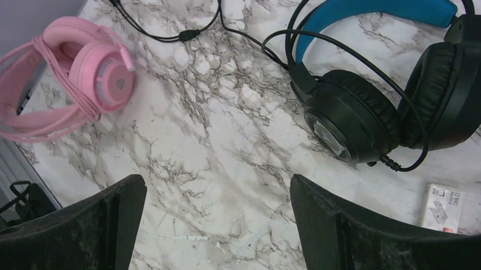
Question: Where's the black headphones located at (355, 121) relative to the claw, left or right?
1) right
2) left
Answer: 1)

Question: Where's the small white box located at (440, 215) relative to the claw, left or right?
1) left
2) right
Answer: 2)

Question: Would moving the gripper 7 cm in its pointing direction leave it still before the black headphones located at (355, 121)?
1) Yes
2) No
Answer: 1)

